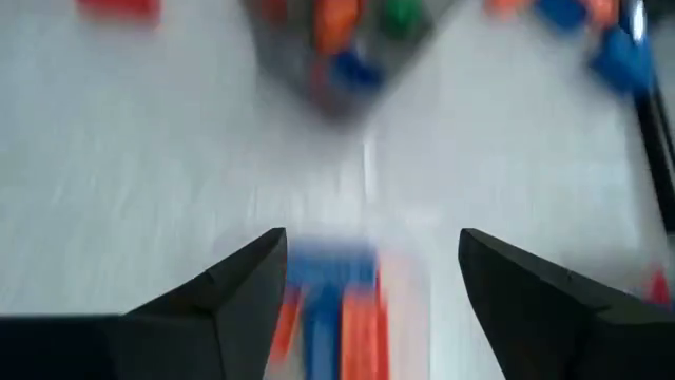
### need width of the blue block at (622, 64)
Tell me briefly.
The width of the blue block at (622, 64) is 6.8 cm.

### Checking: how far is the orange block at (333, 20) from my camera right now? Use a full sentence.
The photo places the orange block at (333, 20) at a depth of 32.5 cm.

